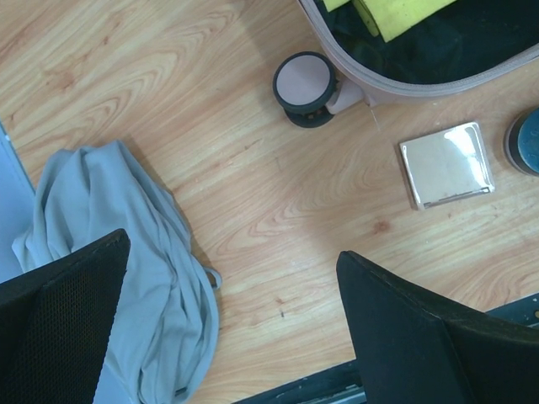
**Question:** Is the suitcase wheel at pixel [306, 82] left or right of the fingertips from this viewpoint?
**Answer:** Right

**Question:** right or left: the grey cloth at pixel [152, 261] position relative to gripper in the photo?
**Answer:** Left

